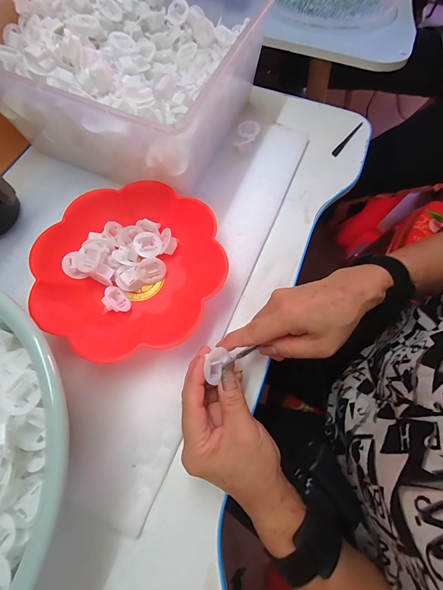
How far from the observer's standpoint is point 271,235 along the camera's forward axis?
0.377m

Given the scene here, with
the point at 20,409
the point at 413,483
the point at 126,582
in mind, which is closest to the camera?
the point at 413,483

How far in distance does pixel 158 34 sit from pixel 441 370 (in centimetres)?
51.6

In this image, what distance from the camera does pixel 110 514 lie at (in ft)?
0.921

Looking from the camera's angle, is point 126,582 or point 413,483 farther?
point 126,582

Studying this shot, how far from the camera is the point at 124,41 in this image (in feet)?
1.124

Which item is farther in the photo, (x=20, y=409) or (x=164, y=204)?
(x=164, y=204)

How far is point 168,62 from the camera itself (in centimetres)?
37.7

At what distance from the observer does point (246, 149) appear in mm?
401

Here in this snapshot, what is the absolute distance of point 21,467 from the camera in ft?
0.812

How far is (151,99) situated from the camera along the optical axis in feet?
1.000

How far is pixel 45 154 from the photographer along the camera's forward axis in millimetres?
405

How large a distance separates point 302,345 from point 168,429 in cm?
15.4

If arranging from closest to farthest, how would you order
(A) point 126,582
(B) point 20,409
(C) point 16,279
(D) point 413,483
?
(D) point 413,483 → (B) point 20,409 → (A) point 126,582 → (C) point 16,279

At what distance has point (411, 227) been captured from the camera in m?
0.632

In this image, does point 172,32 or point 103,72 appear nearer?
point 103,72

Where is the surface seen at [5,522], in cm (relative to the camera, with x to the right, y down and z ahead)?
(-15.7, 16.3, 23.1)

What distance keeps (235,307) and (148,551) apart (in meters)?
0.231

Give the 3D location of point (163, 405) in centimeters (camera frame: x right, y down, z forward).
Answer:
(-5.7, 10.7, 30.4)

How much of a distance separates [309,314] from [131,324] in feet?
0.609

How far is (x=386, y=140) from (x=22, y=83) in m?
0.765

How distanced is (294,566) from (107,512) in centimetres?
16.1

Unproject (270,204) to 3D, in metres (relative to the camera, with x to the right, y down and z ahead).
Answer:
(0.067, -0.127, 0.385)
